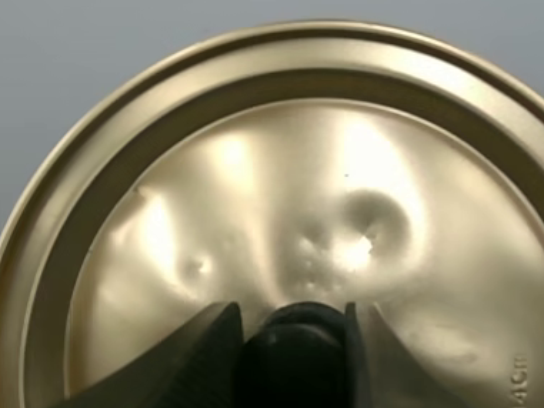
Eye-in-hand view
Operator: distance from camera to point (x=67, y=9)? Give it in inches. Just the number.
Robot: 16.1
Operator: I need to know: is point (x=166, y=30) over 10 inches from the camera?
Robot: Yes
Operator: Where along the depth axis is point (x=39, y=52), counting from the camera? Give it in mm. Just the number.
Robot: 424
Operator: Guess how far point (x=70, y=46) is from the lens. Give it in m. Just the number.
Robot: 0.419
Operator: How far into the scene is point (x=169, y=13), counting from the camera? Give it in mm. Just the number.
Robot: 399
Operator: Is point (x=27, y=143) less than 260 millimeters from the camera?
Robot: No
